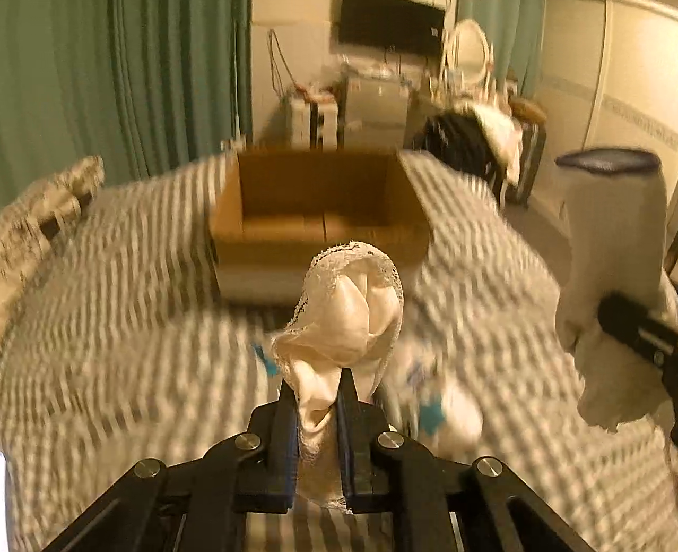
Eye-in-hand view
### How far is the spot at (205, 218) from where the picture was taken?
41.7 centimetres

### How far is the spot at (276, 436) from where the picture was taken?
7.4 centimetres

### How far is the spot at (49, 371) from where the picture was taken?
26.7 centimetres

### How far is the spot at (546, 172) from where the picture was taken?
215.1 centimetres

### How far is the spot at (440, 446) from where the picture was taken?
18.0 centimetres

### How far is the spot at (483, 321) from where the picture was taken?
30.6 centimetres

